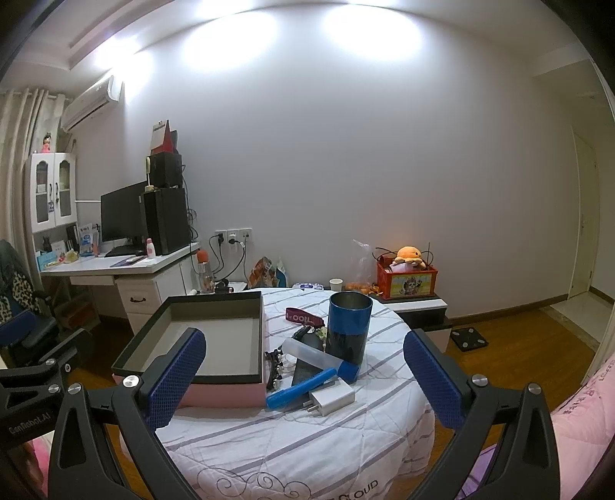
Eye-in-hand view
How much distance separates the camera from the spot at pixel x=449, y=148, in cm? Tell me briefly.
The spot at pixel x=449, y=148 sits 119.5 cm from the camera.

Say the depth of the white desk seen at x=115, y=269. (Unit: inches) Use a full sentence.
The white desk seen at x=115, y=269 is at a depth of 37.2 in.

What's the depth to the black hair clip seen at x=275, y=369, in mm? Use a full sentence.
The black hair clip seen at x=275, y=369 appears at a camera distance of 340 mm.

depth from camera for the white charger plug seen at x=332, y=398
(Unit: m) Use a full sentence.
The estimated depth of the white charger plug seen at x=332, y=398 from the camera is 0.262 m.

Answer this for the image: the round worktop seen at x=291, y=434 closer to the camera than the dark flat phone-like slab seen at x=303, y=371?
Yes.

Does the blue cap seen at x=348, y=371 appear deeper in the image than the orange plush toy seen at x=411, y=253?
No.

